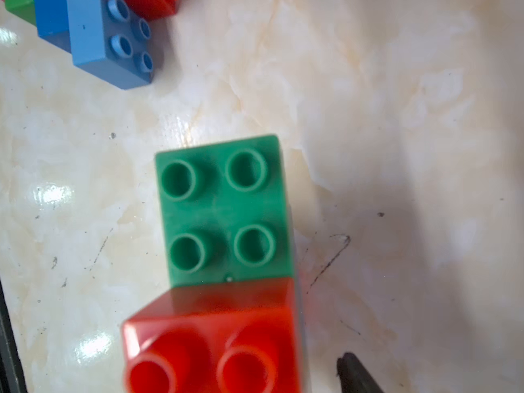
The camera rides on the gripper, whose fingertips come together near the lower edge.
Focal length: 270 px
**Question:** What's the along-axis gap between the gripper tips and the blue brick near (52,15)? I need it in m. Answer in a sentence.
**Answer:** The approach depth from the fingertips to the blue brick near (52,15) is about 0.093 m.

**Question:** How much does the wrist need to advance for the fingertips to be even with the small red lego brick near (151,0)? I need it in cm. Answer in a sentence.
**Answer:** Depth-wise, along the approach, the small red lego brick near (151,0) lies in front of the fingers by 10.6 cm.

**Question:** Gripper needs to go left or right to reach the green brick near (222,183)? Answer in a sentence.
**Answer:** Compared with the jaws, the green brick near (222,183) is off to the left.

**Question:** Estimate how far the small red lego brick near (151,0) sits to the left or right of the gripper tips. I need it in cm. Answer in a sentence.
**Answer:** With respect to the gripper tips, the lateral displacement of the small red lego brick near (151,0) is 6.3 cm left.

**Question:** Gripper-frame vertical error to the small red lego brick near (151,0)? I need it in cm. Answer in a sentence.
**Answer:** The gripper's vertical error to the small red lego brick near (151,0), expressed in its own frame, is 11.9 cm up.

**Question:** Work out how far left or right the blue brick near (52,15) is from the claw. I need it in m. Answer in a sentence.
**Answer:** Taken left-right from the claw, the blue brick near (52,15) is located 0.107 m left.

